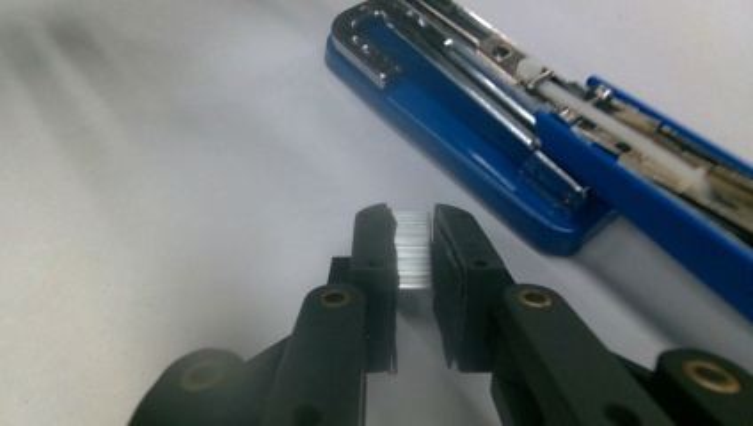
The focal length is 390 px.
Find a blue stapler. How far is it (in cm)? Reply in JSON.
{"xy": [569, 155], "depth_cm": 10.6}
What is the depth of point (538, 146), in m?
0.114
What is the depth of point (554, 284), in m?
0.113
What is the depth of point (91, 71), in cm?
18.0
